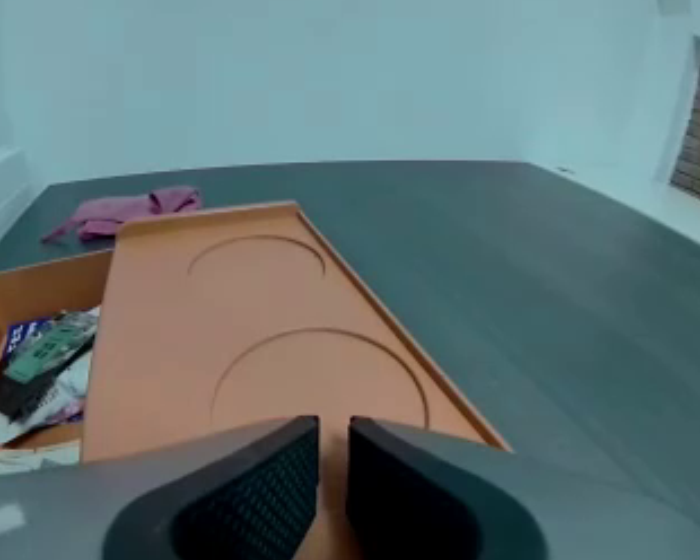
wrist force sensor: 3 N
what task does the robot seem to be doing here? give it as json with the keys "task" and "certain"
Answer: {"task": "possibly handling something on or around the tray, but nothing is in the gripper's grasp that i can see", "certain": false}
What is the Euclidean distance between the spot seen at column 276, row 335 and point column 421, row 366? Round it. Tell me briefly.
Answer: I'd say 6 centimetres.
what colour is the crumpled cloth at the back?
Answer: pinkish purple
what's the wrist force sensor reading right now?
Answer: 3 N
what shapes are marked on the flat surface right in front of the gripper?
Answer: two round, circular outlines
